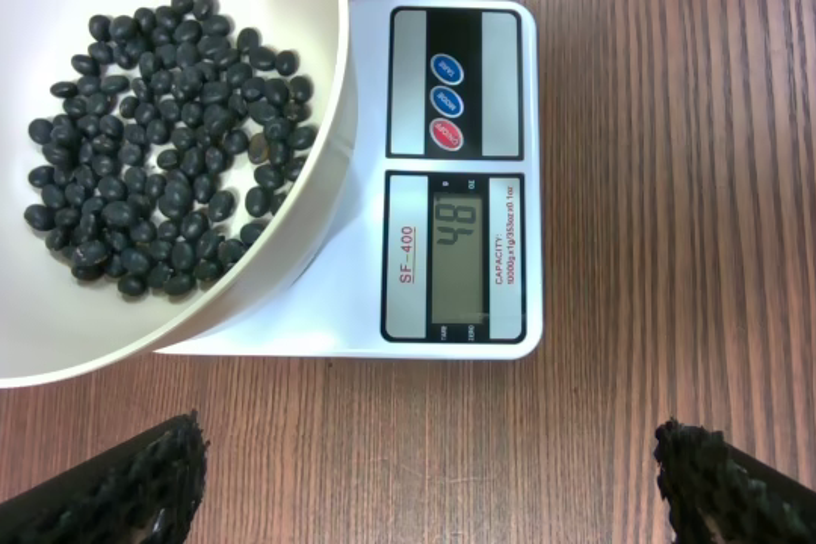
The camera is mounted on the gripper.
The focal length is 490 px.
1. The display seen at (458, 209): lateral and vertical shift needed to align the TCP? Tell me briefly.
Correction is 0.6 centimetres right and 0.9 centimetres up.
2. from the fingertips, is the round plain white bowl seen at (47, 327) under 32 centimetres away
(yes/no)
yes
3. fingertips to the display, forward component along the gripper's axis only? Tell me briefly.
11.6 centimetres or so.
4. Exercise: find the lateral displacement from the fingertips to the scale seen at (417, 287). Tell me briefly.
About 1.0 centimetres left.
